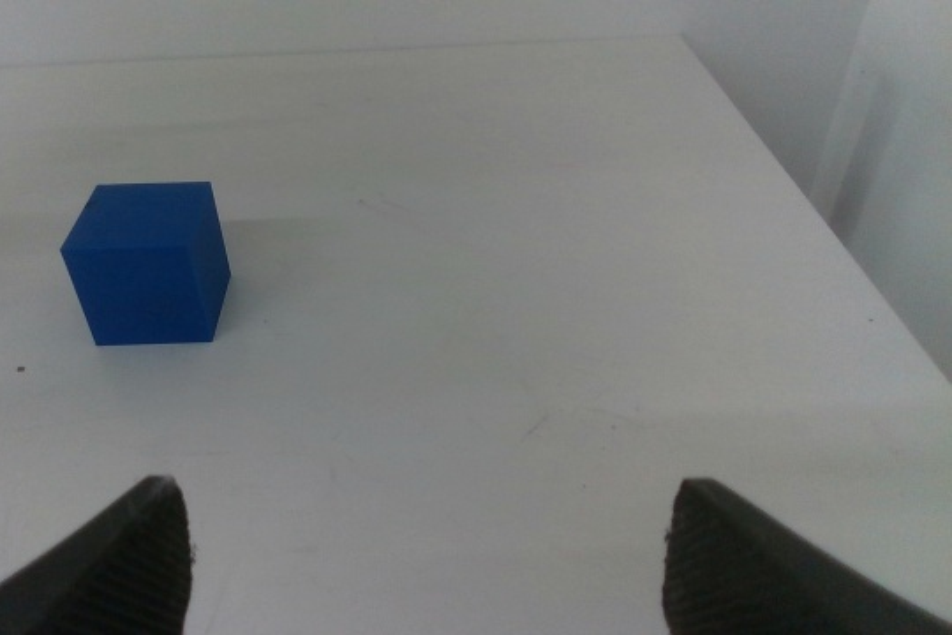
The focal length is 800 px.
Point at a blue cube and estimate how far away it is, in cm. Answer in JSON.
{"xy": [143, 249], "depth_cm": 31.5}
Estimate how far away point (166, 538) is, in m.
0.11
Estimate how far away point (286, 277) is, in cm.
38.3
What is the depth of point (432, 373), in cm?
32.8
